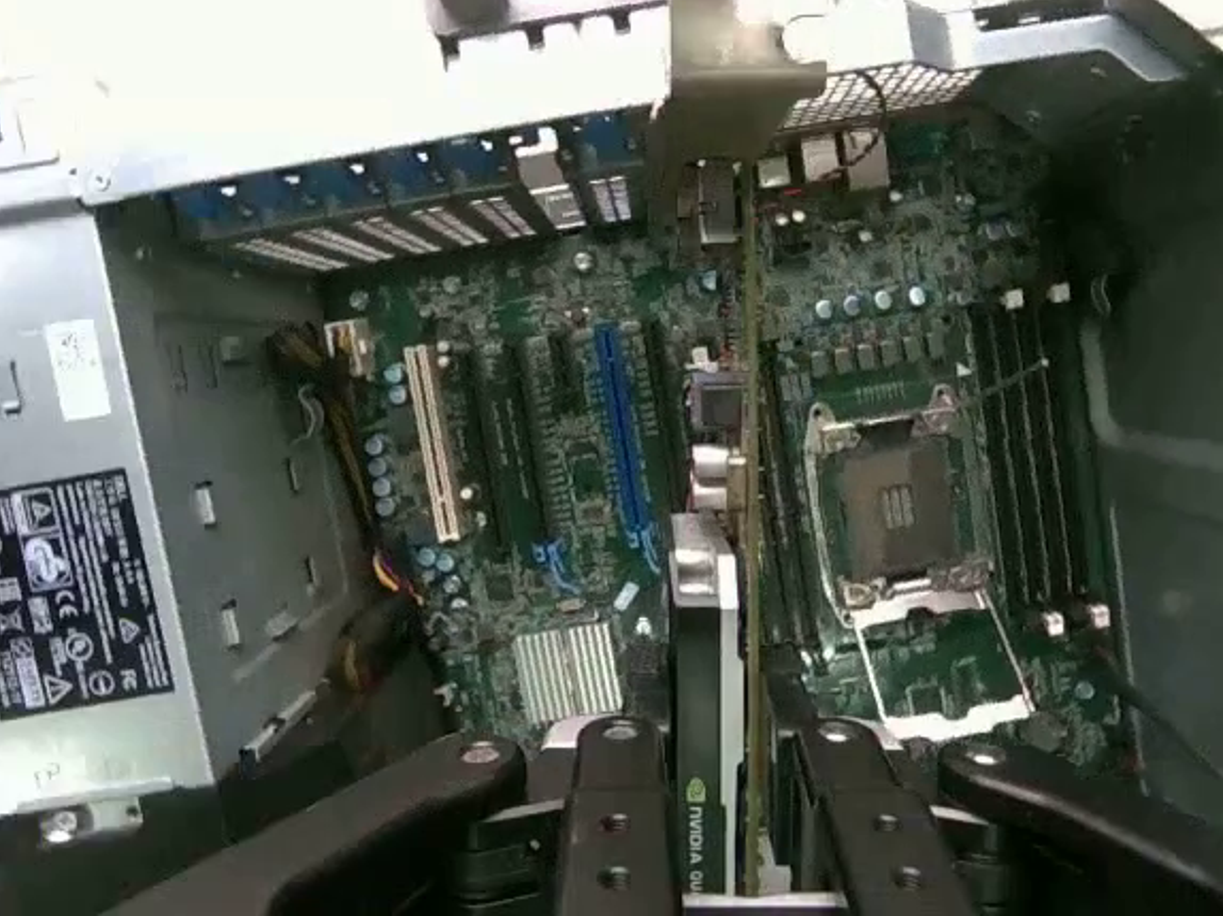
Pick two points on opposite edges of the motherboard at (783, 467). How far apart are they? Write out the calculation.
Actual size: about 32.0 cm
Endpoints: (374, 508), (1086, 437)
Apparent size = sqrt((1086 - 374)^2 + (508 - 437)^2) = 716 px
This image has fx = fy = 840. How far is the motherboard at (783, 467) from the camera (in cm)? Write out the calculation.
Depth = focal length * actual size / apparent size = 840 * 32.0 / 716 = 37.5 cm
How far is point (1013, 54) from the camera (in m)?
0.235
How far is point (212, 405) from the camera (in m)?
0.271
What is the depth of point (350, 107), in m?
0.219
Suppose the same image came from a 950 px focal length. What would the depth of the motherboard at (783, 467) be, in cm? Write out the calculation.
Depth = focal length * actual size / apparent size = 950 * 32.0 / 716 = 42.5 cm
